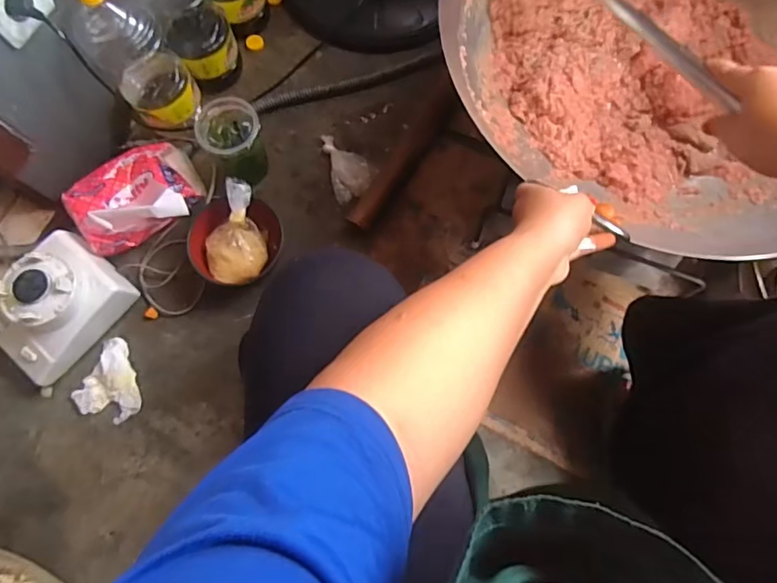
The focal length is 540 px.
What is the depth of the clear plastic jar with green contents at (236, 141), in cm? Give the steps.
Edges: (231, 96), (231, 177)
Physical size ≈ 12.8 cm
Apparent size = 177 - 96 = 81 px
Distance = focal length · physical size / apparent size = 540 · 12.8 / 81 = 85.3 cm
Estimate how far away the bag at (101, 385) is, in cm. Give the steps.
Edges: (118, 337), (118, 424)
Physical size ≈ 13.1 cm
Apparent size = 424 - 337 = 87 px
Distance = focal length · physical size / apparent size = 540 · 13.1 / 87 = 81.3 cm
